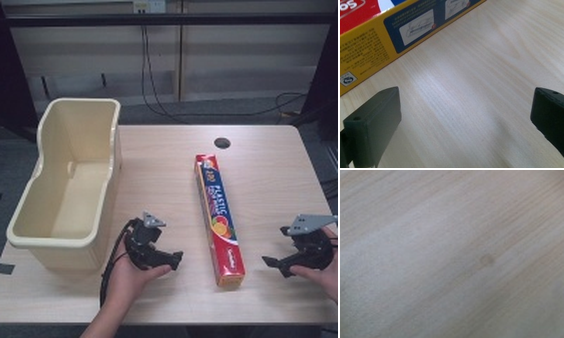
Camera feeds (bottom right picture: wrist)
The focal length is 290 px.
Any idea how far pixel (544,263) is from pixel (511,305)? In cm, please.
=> ~2.6cm
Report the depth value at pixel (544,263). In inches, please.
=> ~5.3in
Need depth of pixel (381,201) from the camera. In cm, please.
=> ~12.5cm
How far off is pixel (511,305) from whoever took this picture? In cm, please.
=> ~12.4cm
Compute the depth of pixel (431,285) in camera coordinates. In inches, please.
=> ~4.6in
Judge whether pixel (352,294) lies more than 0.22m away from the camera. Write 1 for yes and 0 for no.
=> 0
